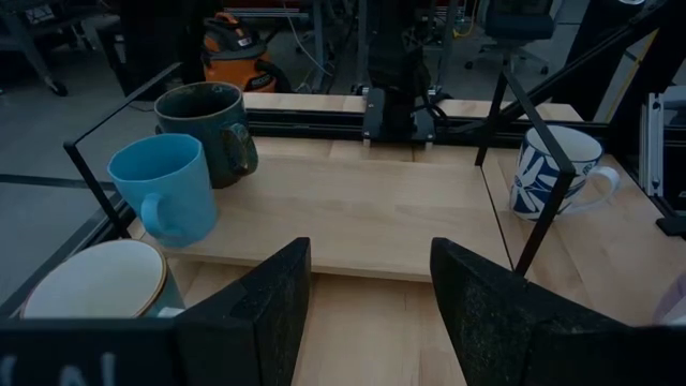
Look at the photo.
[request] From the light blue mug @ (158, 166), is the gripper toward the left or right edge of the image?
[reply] Right.
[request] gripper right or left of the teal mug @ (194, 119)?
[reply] Right.
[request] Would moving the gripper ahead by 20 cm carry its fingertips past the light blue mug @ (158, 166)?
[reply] Nope.
